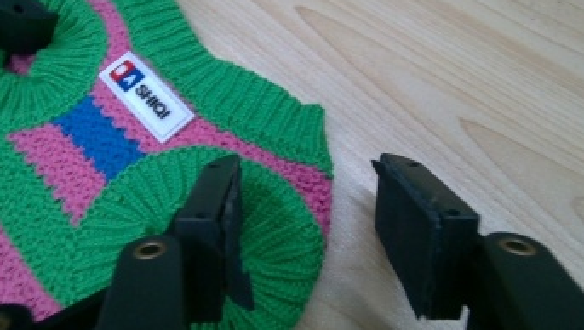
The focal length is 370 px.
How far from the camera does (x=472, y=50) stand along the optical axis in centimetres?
13.8

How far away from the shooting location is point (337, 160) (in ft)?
0.386

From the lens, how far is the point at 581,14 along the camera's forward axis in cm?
14.3

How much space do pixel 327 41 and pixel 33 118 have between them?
10.2 centimetres

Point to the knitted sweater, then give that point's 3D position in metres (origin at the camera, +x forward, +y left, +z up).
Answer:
[46, 176], at (0.097, 0.066, -0.003)

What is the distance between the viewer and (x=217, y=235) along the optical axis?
0.218 ft

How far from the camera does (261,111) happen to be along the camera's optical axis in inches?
4.21

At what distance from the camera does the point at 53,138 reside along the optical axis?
4.04 inches

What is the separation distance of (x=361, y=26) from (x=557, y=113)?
0.074 metres

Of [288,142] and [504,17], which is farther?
[504,17]

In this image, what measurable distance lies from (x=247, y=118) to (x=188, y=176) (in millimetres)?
24

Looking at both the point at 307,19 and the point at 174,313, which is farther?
the point at 307,19

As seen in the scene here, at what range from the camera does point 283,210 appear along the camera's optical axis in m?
0.092

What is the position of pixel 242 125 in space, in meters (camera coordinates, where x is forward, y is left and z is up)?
(0.104, 0.014, 0.011)

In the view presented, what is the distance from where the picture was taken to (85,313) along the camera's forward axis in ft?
0.195

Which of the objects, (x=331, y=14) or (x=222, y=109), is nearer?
(x=222, y=109)

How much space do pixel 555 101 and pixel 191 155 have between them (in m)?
0.122

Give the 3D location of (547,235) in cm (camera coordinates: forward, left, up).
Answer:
(11.0, -7.4, -2.1)
